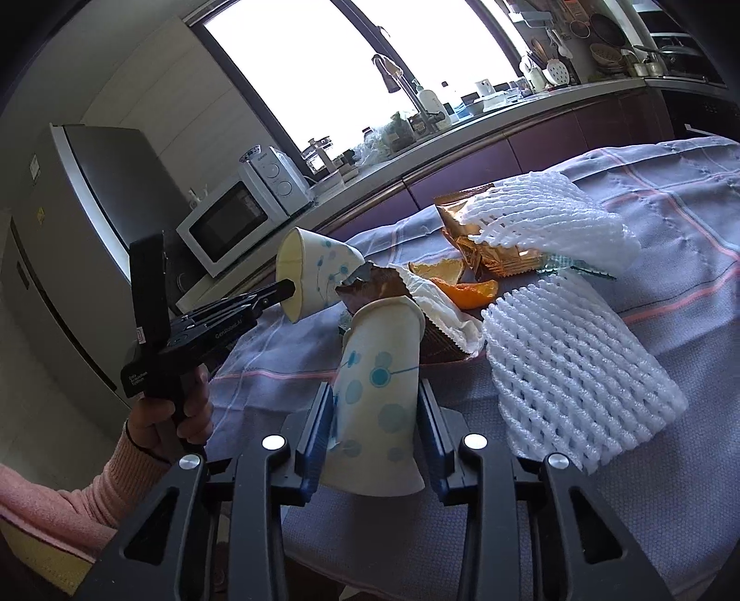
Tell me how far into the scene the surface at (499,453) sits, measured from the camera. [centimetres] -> About 7 centimetres.
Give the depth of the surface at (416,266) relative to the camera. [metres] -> About 0.25 metres.
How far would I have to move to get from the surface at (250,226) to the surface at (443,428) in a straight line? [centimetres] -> About 94 centimetres.
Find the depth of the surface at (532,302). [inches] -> About 6 inches.
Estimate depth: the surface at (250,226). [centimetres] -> About 85 centimetres.
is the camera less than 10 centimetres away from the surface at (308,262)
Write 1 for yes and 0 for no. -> 0
